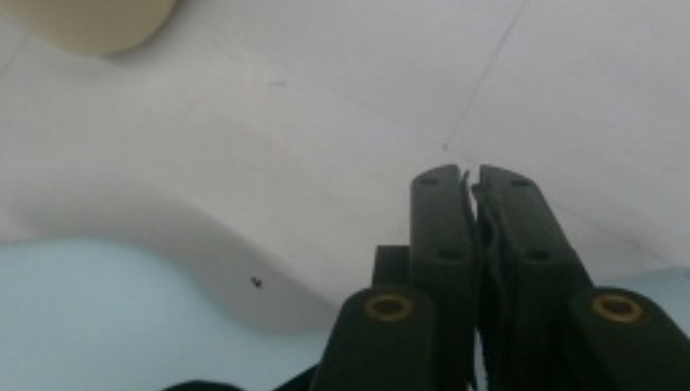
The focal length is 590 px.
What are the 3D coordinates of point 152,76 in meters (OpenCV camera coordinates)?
(-0.052, -0.033, 0.170)

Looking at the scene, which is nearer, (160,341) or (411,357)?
(411,357)

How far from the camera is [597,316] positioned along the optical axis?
2.60 inches

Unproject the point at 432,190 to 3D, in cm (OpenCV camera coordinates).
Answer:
(1.5, -0.1, 9.6)

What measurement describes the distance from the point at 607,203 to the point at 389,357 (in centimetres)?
10.9

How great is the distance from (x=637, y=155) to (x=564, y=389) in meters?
0.102

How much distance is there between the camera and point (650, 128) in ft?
0.497

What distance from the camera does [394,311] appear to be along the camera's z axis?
7.2 cm

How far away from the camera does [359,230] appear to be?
15.5cm

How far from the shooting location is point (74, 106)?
0.171 metres

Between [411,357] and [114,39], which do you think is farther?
[114,39]

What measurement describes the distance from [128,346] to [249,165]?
0.059 metres

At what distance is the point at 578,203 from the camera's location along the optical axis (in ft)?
0.492

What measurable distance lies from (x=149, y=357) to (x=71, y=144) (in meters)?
0.084

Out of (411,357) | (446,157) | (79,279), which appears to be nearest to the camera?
(411,357)

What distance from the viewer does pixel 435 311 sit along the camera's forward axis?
0.076m

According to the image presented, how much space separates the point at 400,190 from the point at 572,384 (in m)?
0.093

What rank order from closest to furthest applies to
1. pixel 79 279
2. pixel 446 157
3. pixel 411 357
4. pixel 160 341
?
pixel 411 357
pixel 160 341
pixel 79 279
pixel 446 157

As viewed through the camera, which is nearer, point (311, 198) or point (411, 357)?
point (411, 357)

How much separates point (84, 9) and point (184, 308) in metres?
0.077

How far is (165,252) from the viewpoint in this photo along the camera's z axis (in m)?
0.160

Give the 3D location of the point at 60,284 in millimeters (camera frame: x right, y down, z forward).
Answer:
(-58, 18, 129)

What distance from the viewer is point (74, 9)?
5.52 inches
